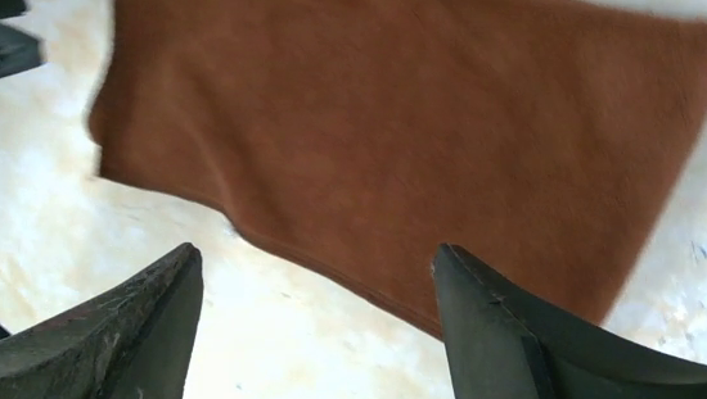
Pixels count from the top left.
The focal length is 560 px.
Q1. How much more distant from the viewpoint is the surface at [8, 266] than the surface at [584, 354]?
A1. Approx. 30.6 cm.

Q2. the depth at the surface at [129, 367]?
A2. Approx. 9.3 cm.

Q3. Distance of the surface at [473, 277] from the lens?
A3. Approx. 11.7 cm.

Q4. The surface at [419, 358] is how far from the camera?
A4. Approx. 27.7 cm.

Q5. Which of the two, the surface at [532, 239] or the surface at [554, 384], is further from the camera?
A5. The surface at [532, 239].

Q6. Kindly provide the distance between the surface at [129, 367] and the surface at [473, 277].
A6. Approx. 6.8 cm.

